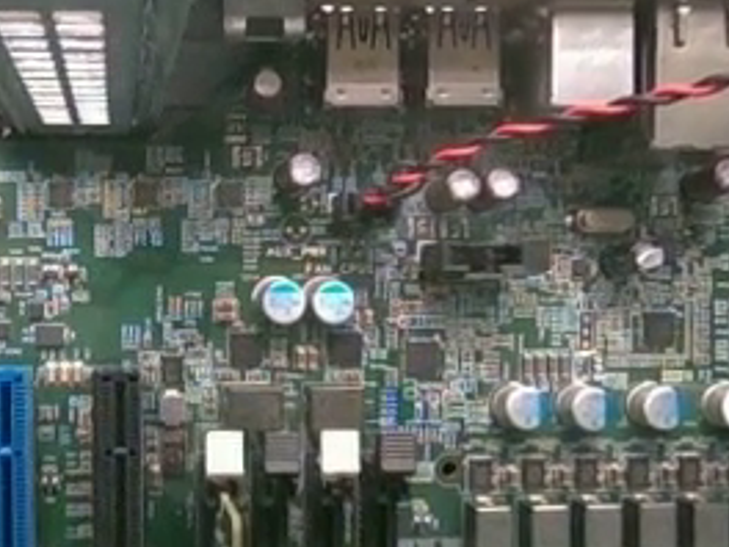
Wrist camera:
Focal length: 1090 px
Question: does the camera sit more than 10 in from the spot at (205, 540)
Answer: no

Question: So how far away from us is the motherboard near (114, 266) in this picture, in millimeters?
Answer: 202 mm

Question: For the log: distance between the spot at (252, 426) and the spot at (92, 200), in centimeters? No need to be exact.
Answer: 5 cm

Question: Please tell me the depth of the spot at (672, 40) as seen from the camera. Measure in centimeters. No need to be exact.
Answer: 19 cm

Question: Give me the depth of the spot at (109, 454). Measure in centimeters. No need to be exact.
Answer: 19 cm

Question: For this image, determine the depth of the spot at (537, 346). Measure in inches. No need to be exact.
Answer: 9 in

